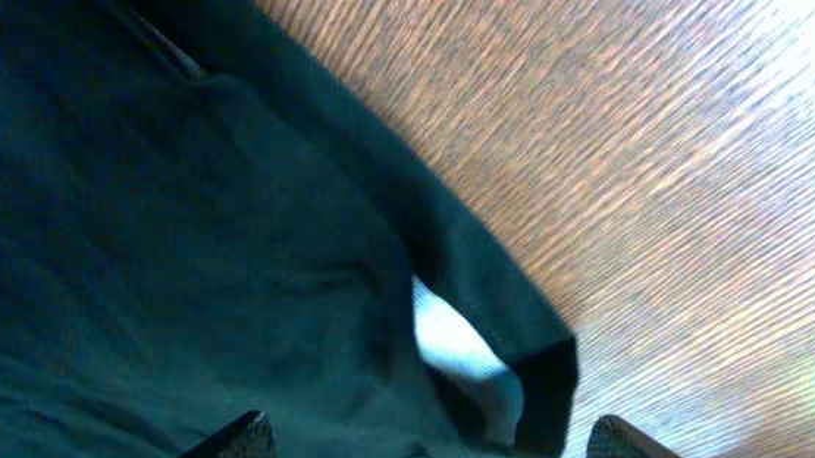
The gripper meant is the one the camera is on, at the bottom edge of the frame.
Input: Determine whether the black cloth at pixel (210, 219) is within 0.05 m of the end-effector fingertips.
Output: No
